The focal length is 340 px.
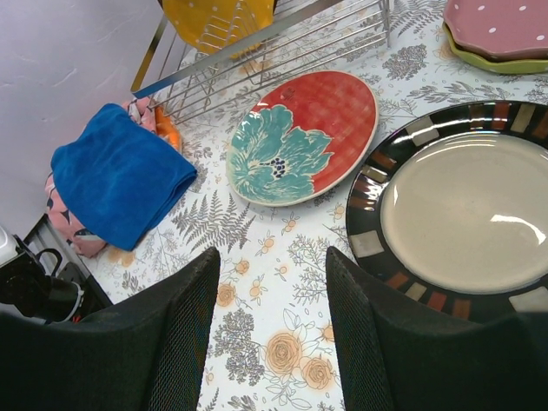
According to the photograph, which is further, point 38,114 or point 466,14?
point 38,114

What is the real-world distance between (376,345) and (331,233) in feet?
1.01

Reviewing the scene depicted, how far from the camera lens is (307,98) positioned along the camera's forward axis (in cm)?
48.5

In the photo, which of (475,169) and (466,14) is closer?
(475,169)

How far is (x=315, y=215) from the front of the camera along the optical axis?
40.1 centimetres

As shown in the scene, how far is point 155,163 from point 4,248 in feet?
0.74

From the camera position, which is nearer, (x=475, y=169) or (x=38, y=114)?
(x=475, y=169)

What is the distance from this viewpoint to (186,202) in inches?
20.97

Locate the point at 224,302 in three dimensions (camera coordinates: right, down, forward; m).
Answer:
(-0.059, 0.116, 0.405)

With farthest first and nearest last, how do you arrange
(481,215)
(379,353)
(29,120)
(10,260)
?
(29,120) → (10,260) → (481,215) → (379,353)

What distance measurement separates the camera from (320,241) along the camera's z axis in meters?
0.38

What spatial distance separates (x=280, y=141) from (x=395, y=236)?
22.0 centimetres

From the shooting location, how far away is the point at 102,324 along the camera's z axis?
0.07 m

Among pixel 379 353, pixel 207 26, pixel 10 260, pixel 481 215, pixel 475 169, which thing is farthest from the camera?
pixel 207 26

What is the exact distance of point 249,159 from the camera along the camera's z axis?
0.48 metres

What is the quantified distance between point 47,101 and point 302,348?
0.69m

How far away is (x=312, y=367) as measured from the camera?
12.53 inches

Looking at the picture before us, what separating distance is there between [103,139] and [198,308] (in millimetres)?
569

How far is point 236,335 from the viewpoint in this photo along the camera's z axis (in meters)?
0.38

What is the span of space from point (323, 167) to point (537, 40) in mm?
246

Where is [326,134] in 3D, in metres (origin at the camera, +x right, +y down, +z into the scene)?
(0.067, -0.092, 0.441)

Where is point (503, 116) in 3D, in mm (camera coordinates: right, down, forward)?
(218, -85, 322)

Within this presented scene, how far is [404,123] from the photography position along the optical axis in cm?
40.1
